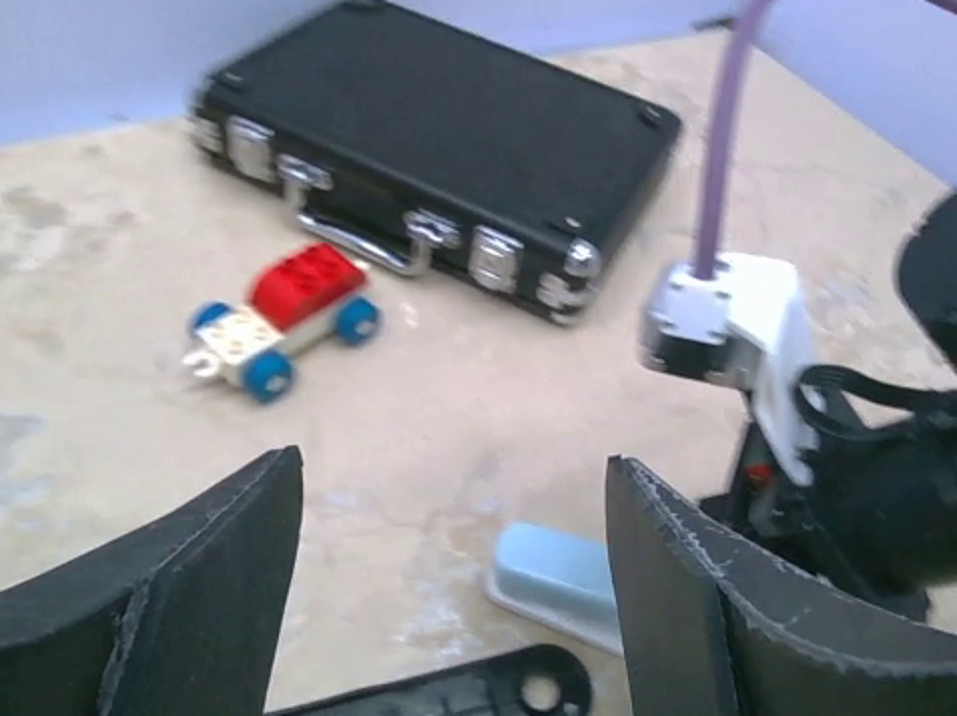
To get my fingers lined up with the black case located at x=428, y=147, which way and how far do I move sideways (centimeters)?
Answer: Left: 3 cm
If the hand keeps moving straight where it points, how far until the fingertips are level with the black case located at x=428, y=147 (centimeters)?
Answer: ~35 cm
